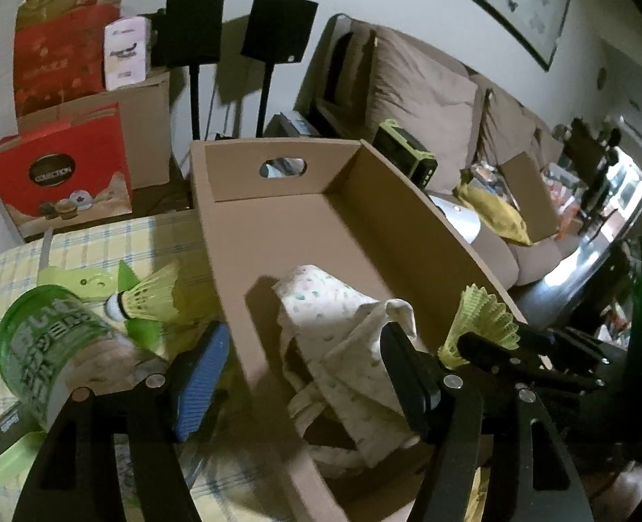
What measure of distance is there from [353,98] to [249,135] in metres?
0.437

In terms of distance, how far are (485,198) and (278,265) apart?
908 mm

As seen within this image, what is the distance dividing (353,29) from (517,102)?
1152 mm

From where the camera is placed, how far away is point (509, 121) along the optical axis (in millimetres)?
1011

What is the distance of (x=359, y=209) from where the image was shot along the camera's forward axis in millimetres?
383

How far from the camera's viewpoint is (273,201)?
35.9cm

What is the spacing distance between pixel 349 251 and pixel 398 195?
90 millimetres

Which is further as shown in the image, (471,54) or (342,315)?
(471,54)

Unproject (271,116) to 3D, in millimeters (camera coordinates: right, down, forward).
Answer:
(-183, -556, 951)

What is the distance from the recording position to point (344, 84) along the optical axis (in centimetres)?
80.1

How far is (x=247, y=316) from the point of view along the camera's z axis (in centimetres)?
14.8

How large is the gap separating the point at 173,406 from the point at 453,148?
1081 mm

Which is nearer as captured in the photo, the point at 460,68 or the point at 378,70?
the point at 378,70

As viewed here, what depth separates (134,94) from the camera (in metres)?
0.386

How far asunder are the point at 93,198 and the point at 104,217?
0.187 ft

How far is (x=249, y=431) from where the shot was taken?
178mm

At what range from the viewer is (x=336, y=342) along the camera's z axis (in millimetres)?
214

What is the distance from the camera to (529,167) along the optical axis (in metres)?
0.812

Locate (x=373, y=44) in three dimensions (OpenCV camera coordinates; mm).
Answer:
(178, -682, 669)

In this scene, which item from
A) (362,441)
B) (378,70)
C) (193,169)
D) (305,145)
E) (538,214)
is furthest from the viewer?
(538,214)

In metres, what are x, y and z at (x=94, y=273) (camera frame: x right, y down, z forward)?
(-0.222, 0.014, 0.206)

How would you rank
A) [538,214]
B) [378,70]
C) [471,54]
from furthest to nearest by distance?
[471,54] → [538,214] → [378,70]

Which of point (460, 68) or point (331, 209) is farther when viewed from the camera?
point (460, 68)
